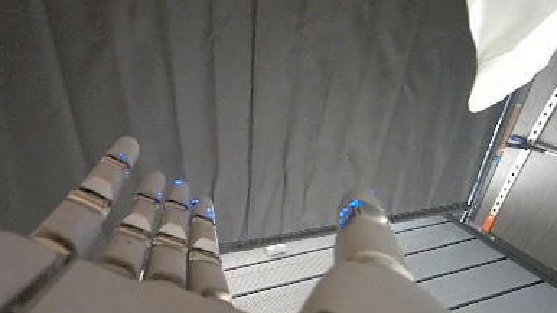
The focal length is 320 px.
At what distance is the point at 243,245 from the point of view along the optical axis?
85.7 cm

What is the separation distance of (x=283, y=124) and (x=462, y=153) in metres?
0.605

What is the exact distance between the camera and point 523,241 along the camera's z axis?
2.225 m

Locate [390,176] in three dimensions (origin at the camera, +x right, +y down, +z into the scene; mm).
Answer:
(304, 61, 997)

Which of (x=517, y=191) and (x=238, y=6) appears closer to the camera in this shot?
(x=238, y=6)

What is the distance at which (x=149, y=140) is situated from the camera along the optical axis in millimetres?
657

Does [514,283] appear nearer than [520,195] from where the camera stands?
Yes

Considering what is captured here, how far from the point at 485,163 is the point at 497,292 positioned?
1170 millimetres

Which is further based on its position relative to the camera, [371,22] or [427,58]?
[427,58]

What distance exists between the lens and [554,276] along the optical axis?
201.7 centimetres

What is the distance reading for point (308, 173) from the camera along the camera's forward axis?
2.850ft

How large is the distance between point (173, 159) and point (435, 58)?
0.674m

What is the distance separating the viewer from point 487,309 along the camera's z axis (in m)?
1.799

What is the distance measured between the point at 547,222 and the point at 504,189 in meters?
0.285

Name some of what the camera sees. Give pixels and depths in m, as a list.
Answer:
- tissue [537,6]: 0.156 m

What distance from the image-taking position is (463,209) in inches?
47.14

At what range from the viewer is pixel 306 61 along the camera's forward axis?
76.1 cm

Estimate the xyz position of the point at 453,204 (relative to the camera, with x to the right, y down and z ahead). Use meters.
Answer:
(0.549, 0.153, 1.162)
